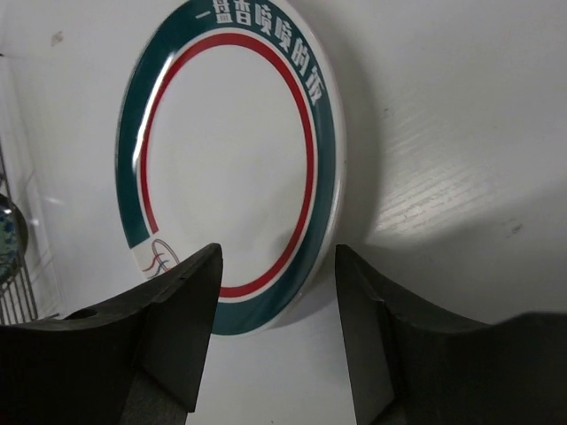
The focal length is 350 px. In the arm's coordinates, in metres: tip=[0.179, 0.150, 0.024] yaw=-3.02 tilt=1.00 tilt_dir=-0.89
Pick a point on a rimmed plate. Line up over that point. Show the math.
Rimmed plate: pixel (231, 143)
Spot straight below the gripper: (294, 250)
Error right in the picture ≈ -0.047 m
Error up in the picture ≈ 0.051 m
Picture right, in the arm's axes = (cos(yaw), sin(yaw)) = (cos(-3.02), sin(-3.02)) = (-0.993, -0.121)
Picture up, in the arm's axes = (-sin(yaw), cos(yaw)) = (0.121, -0.993)
Move = error right × picture right + error up × picture up = -0.047 × (-0.993, -0.121) + 0.051 × (0.121, -0.993) = (0.053, -0.045) m
Goal = tip + move = (0.179, 0.150) + (0.053, -0.045) = (0.232, 0.105) m
Distance to move = √(0.053² + (-0.045)²) = 0.070 m
Lined up already (within 0.02 m)? 0.070 ≥ 0.02, so no
